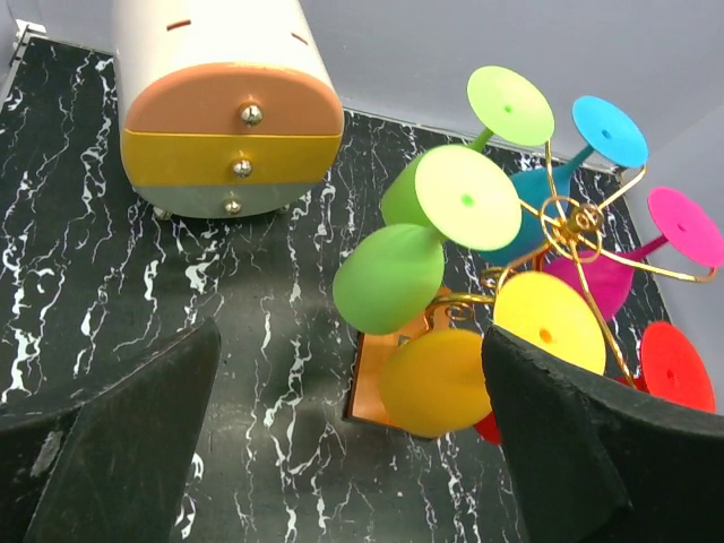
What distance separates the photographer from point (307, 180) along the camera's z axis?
54.5 cm

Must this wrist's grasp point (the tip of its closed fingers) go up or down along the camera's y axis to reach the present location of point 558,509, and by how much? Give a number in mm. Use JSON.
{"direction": "down", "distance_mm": 31}

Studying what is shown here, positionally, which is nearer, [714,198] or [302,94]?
[302,94]

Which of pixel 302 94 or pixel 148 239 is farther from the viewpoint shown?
pixel 148 239

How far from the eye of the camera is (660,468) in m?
0.062

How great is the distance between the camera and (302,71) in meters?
0.410

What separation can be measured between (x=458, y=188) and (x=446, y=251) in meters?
0.438

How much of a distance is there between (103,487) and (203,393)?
52 millimetres

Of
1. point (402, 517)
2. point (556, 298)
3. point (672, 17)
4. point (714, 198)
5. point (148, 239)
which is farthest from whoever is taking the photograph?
point (714, 198)

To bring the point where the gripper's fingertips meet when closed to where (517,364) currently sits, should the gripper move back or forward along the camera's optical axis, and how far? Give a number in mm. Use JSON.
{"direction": "back", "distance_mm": 33}

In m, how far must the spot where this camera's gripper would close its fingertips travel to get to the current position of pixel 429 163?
0.163

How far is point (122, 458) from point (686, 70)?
1013 millimetres

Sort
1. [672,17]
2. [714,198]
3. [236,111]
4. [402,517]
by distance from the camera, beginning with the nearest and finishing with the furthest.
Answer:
[236,111]
[402,517]
[672,17]
[714,198]

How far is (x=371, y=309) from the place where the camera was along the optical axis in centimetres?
36.0

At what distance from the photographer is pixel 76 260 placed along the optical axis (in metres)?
0.506

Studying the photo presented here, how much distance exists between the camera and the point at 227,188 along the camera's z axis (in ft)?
1.670

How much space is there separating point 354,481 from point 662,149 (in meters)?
0.935

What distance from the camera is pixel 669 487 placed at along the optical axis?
6.0 centimetres

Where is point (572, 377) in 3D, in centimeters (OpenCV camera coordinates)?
(4.7, 2.2, 9.5)

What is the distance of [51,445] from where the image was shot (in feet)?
0.223

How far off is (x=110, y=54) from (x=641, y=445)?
31.27 inches

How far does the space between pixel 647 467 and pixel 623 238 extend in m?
0.964

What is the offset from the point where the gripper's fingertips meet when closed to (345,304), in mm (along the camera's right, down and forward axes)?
(-5, 7, 231)

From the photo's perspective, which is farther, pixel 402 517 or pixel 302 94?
pixel 402 517

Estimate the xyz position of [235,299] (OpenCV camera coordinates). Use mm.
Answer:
(-147, 31, 552)

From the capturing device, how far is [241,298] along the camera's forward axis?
55.6 centimetres

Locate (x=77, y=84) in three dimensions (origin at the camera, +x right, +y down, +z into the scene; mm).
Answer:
(-385, -265, 609)
